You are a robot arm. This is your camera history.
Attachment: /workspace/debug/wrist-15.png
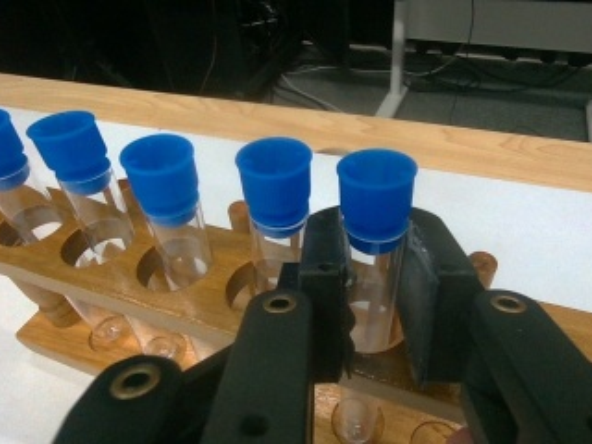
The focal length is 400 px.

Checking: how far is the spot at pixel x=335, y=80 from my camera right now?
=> 184.2 centimeters
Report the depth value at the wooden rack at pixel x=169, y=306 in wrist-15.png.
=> 11.3 centimeters
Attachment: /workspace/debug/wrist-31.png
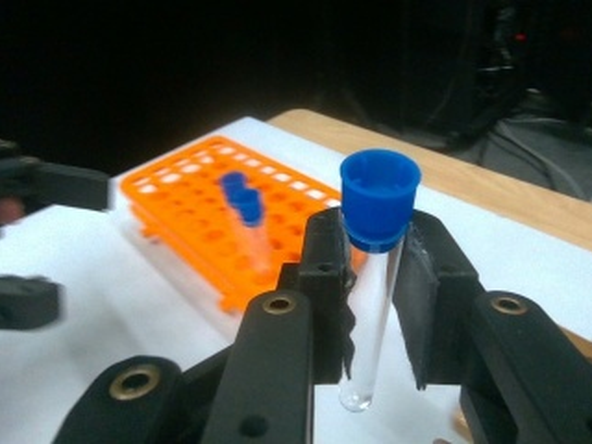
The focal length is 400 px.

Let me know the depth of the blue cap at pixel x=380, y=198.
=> 6.4 centimeters
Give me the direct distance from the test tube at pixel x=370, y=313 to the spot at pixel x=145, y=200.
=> 33.2 centimeters
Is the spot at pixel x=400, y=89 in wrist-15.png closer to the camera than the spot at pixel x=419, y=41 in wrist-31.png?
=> no
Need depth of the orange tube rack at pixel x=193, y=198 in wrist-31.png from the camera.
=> 36.7 centimeters
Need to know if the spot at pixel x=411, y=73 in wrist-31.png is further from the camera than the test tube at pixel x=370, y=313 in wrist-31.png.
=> yes
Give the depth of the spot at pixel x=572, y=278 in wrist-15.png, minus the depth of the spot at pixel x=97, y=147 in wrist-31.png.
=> -96.6 centimeters
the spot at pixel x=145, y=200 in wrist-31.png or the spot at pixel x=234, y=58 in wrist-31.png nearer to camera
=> the spot at pixel x=145, y=200 in wrist-31.png
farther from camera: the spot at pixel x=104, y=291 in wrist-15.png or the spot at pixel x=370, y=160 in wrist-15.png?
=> the spot at pixel x=104, y=291 in wrist-15.png
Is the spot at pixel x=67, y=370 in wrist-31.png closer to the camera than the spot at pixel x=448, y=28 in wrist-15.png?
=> yes
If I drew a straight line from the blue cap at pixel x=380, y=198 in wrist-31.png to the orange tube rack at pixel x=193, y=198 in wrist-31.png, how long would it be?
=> 32.1 centimeters
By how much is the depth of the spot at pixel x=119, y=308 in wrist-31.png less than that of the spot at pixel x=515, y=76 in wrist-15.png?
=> 135.0 centimeters
